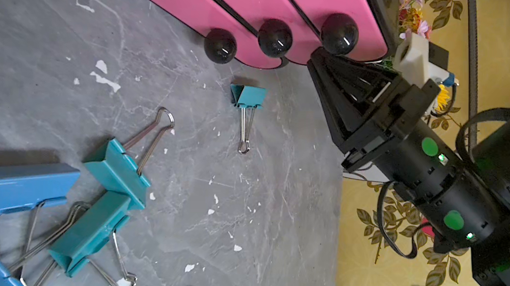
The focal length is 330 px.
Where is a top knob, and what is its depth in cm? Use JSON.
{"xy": [338, 34], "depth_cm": 24.9}
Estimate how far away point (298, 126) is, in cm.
53.9
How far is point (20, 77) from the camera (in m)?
0.194
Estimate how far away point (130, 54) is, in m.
0.260
